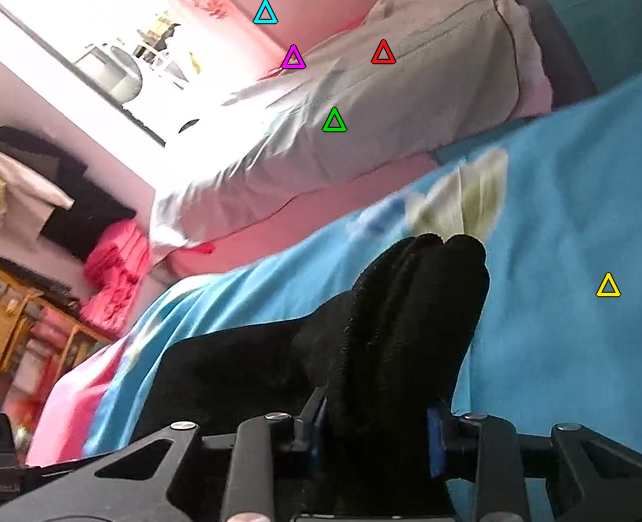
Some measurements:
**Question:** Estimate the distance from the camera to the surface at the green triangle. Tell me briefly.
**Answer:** The depth is 0.814 m.

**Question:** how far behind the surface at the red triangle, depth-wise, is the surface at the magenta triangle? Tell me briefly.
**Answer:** Roughly 0.597 m farther from the camera.

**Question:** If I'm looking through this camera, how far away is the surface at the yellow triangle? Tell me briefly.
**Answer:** Depth: 0.226 m.

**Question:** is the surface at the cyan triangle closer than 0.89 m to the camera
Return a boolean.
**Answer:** false

